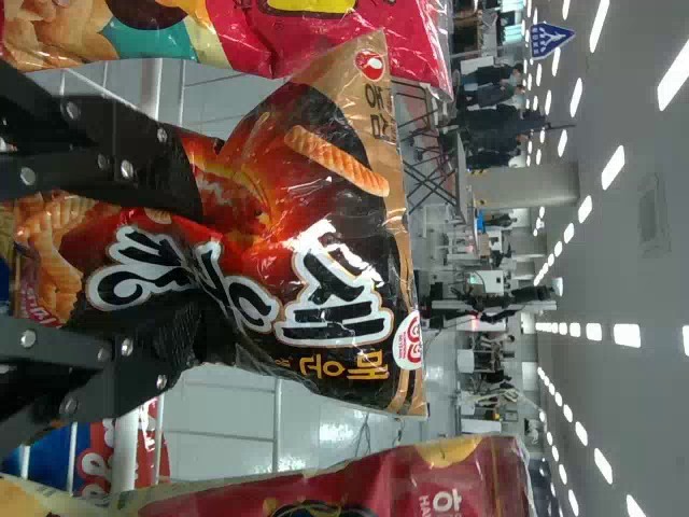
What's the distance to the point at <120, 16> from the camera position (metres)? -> 0.186 metres
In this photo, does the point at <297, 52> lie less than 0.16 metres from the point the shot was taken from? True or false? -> False
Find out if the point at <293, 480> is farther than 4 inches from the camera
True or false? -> True
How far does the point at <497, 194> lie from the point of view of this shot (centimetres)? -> 570.0 centimetres
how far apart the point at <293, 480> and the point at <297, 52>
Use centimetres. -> 19.9 centimetres
